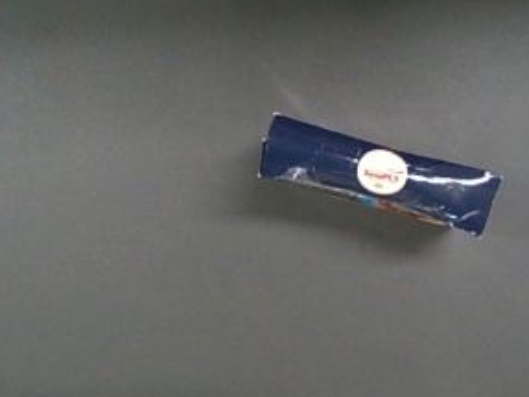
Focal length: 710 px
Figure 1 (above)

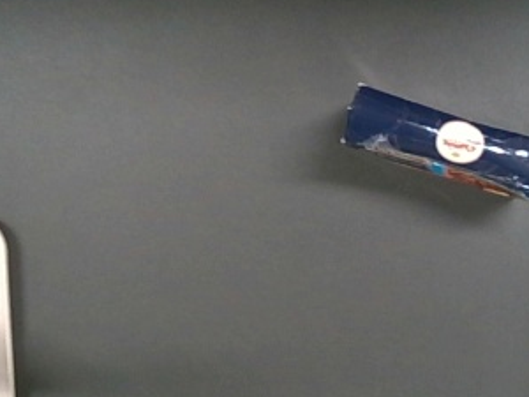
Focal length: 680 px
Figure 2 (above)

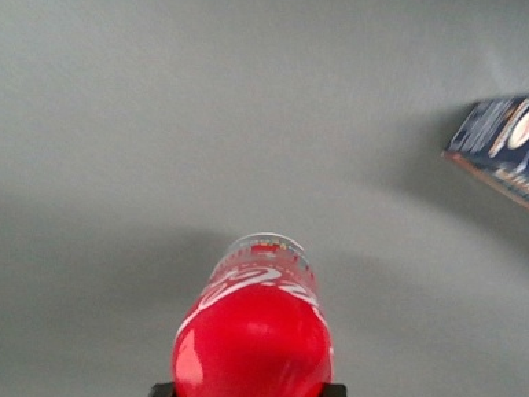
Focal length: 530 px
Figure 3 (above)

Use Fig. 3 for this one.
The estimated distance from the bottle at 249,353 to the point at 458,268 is 268 millimeters.
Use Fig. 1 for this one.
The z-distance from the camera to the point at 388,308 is 584 millimeters.
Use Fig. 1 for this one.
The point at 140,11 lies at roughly 598 millimeters from the camera.
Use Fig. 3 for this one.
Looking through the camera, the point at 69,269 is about 382 millimeters away.
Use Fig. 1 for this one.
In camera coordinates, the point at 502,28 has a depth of 574 millimeters.
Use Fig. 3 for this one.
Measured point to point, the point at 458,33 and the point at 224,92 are 160 millimeters apart.
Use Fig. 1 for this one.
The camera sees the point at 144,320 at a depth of 602 millimeters.
